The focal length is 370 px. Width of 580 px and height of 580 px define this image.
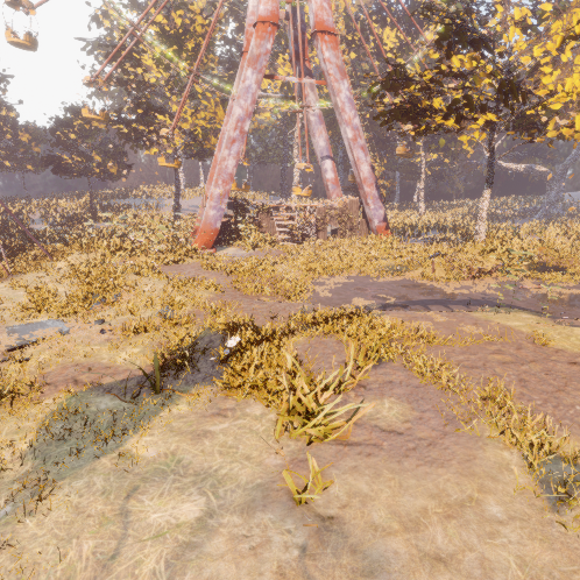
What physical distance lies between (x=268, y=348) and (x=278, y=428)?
3.49 m

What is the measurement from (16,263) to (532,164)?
232 feet

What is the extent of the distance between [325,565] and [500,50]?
71.4 feet

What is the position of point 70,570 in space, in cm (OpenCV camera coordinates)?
(-234, 302, 404)

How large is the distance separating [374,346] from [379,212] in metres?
23.7

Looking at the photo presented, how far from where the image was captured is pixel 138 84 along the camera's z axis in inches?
1556

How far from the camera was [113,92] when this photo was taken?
67.4 m

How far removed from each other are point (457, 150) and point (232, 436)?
190ft

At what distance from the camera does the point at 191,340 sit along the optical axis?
1048cm

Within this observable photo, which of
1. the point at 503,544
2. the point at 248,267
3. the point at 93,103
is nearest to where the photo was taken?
the point at 503,544

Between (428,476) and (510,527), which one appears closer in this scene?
(510,527)

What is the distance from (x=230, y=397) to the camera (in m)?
7.22

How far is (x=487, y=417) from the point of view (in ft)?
21.3

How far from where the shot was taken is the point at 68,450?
5.95m

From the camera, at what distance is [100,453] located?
229 inches

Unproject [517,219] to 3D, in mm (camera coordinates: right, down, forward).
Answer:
(36861, -11243, 58255)

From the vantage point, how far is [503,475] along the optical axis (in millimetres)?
5143

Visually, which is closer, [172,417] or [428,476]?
[428,476]

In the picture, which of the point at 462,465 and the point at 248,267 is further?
the point at 248,267

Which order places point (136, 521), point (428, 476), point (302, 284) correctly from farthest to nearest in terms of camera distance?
point (302, 284) > point (428, 476) > point (136, 521)

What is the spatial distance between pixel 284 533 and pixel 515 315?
497 inches

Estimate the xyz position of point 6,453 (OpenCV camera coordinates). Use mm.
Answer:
(-4374, 2560, 5997)

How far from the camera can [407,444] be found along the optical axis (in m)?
5.83
